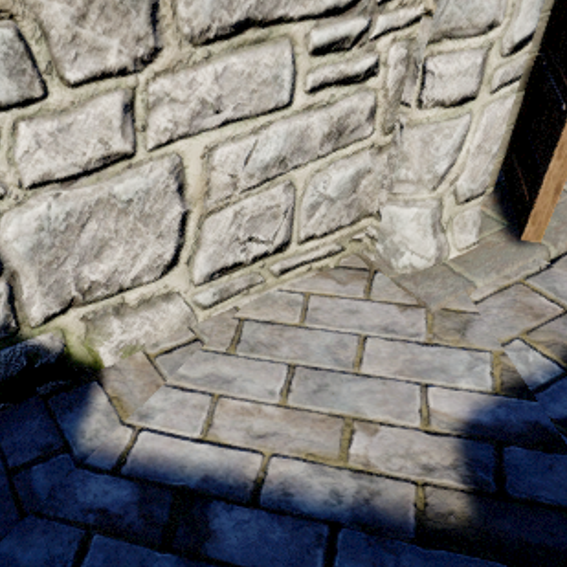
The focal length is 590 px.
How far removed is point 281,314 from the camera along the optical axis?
3160mm

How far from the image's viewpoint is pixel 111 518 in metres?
2.17

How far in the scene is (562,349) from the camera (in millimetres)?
3031

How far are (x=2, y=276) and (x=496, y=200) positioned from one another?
2944 mm

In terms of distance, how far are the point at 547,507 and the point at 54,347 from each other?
2.13m

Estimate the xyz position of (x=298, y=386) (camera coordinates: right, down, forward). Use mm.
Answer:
(55, 489, 2757)

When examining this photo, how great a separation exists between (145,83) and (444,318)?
1848 mm

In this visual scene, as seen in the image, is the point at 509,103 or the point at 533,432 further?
the point at 509,103

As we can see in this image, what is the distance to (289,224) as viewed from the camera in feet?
10.2

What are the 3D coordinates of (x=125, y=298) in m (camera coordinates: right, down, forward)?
(-0.75, 0.07, 2.69)

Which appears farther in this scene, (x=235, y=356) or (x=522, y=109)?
(x=522, y=109)

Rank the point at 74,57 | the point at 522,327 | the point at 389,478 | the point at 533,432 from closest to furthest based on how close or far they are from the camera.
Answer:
the point at 74,57 → the point at 389,478 → the point at 533,432 → the point at 522,327

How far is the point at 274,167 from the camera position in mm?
2848

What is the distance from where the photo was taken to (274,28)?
249 centimetres

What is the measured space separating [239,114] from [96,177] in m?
0.66

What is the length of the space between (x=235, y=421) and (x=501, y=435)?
1.10 m

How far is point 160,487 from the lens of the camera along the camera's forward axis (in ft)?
7.54

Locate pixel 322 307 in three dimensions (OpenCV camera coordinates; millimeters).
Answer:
(179, 145, 3206)

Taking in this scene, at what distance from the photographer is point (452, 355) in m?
2.94

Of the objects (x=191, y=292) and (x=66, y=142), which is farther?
(x=191, y=292)

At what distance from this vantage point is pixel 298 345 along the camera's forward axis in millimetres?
2956

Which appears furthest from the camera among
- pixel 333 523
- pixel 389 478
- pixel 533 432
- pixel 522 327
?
pixel 522 327

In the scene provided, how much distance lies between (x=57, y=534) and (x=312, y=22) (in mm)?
2268
